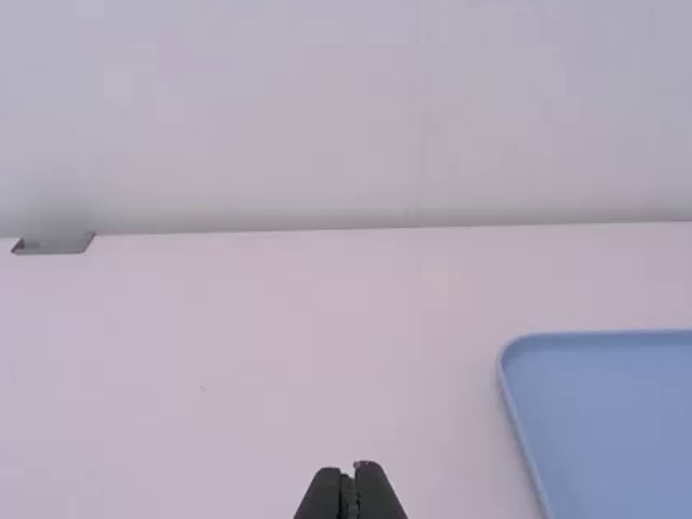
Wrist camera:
1. For my depth test, please say which of the surface at (x=360, y=339) and the surface at (x=127, y=28) is the farther object.
The surface at (x=127, y=28)
2. For my depth test, please say which of the surface at (x=346, y=357) and the blue tray at (x=687, y=471) is the farther object.
The surface at (x=346, y=357)
3. For my depth test, please say which of the surface at (x=294, y=380) and the surface at (x=233, y=478) is the farther object.
The surface at (x=294, y=380)
4. For my depth test, please say which of the surface at (x=603, y=410) and the surface at (x=450, y=321) is the farther object.
The surface at (x=450, y=321)
